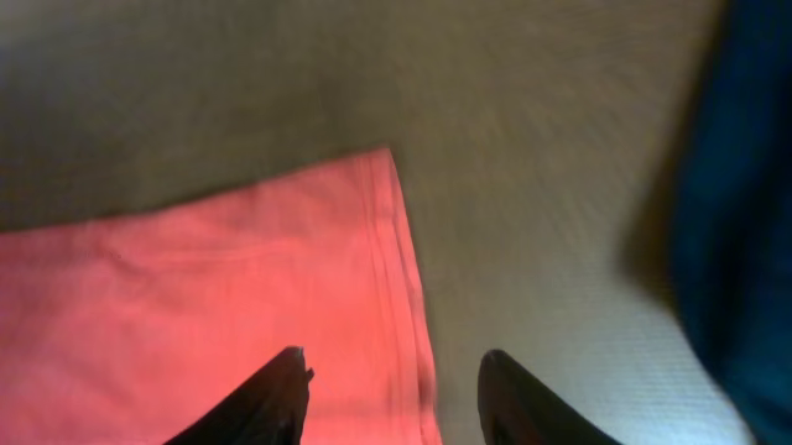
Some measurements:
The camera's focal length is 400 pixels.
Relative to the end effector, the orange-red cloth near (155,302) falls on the left.
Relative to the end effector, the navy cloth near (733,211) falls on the right.
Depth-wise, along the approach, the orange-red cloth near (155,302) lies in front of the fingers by 11.6 centimeters.
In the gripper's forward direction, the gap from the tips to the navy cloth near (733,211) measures 6.9 centimeters.
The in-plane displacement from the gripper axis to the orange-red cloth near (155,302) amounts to 13.7 centimeters left and 6.6 centimeters down.
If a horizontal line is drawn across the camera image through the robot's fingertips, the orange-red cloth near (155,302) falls above it.
